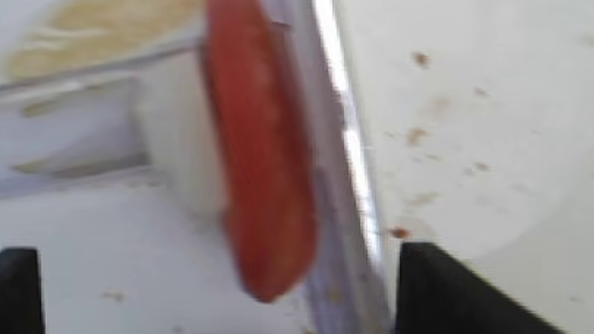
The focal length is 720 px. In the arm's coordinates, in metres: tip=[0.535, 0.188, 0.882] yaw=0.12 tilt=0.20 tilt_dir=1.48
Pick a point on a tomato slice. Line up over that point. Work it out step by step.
Tomato slice: pixel (269, 212)
Going straight down, the gripper lands at: (207, 206)
Error right in the image ≈ 0.016 m
Error up in the image ≈ -0.001 m
Image right, in the arm's axes = (cos(yaw), sin(yaw)) = (cos(0.12), sin(0.12)) = (0.993, 0.120)
Image up, in the arm's axes = (-sin(yaw), cos(yaw)) = (-0.120, 0.993)
Move = error right * image right + error up * image up = 0.016 * (0.993, 0.120) + (-0.001) * (-0.120, 0.993) = (0.016, 0.001) m
New position = tip + move = (0.535, 0.188) + (0.016, 0.001) = (0.551, 0.189) m
Length of the move = sqrt(0.016^2 + 0.001^2) = 0.016 m
Lined up to begin with (within 0.02 m)? 0.016 < 0.02, so yes
